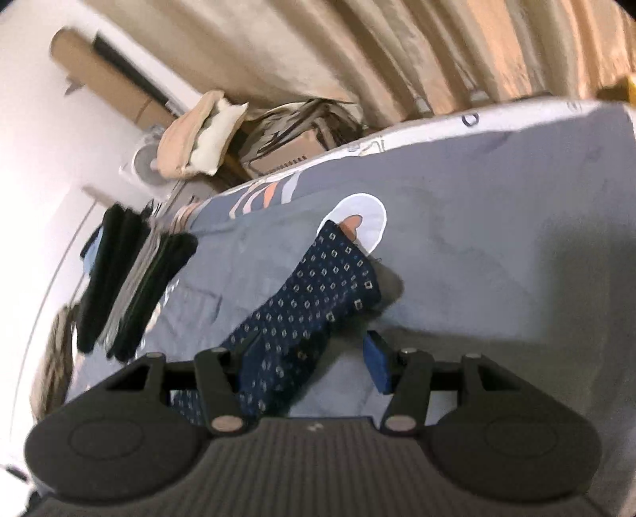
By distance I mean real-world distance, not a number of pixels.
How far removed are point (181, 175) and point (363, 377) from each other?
129.6 cm

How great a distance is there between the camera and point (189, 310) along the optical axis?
0.358 m

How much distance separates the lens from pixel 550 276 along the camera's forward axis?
105 mm

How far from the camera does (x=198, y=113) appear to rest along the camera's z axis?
1.096m

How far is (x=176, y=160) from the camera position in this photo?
1122mm

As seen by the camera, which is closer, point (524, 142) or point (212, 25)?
point (524, 142)

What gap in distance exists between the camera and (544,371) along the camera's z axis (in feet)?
0.291

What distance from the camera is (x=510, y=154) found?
0.151 m

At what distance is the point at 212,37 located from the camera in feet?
2.517

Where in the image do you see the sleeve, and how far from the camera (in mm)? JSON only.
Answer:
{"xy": [318, 286], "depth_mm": 176}

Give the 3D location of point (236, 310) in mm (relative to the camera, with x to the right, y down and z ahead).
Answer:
(-74, 42, 274)

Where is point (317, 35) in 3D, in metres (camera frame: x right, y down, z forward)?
(0.008, -0.663, 0.660)

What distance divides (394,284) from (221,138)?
1.132m

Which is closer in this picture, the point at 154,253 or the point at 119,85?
the point at 154,253

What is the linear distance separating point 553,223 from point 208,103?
1.327m

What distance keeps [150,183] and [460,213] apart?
157.6 cm

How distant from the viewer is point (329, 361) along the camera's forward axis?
6.42 inches

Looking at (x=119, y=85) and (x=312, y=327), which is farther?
(x=119, y=85)
